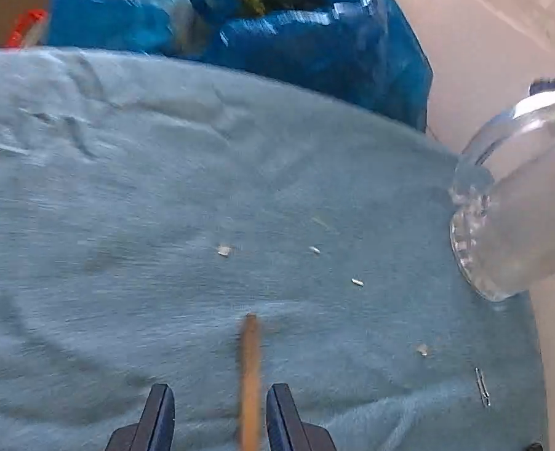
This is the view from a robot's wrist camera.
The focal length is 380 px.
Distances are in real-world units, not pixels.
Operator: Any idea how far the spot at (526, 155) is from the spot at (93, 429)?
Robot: 0.307 metres
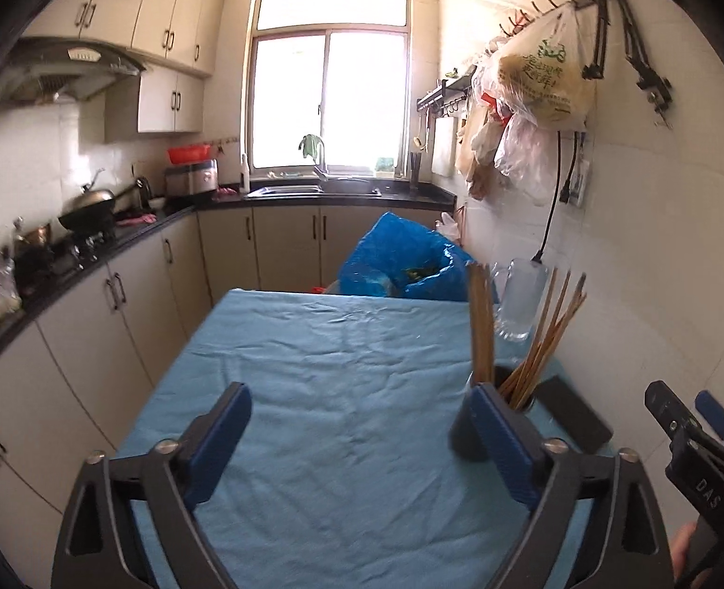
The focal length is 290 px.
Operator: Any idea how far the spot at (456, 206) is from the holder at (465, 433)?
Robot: 1.327 metres
